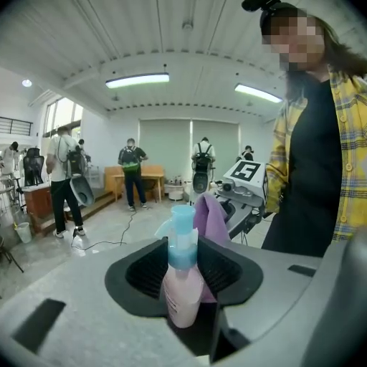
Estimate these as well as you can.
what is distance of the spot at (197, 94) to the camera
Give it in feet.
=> Around 7.8 feet.
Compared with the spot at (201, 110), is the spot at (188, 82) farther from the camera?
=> No.
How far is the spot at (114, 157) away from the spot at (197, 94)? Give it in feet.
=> Around 10.4 feet.
